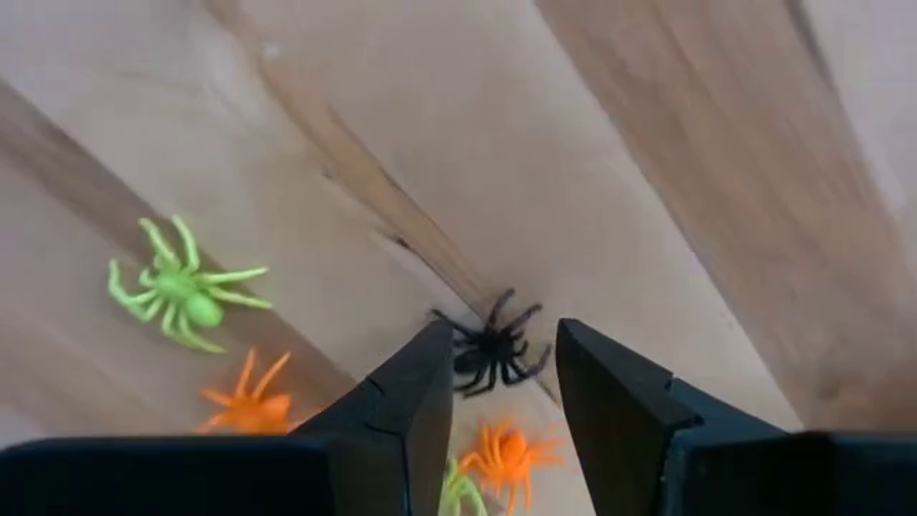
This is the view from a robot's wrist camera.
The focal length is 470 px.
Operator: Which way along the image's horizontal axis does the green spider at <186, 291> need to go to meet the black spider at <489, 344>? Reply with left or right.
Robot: Right.
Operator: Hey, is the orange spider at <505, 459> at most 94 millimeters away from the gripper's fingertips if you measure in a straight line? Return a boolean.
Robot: True
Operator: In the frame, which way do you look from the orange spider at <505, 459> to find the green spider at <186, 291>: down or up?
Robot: Up.
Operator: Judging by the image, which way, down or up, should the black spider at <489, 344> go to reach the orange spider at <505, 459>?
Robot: Down.
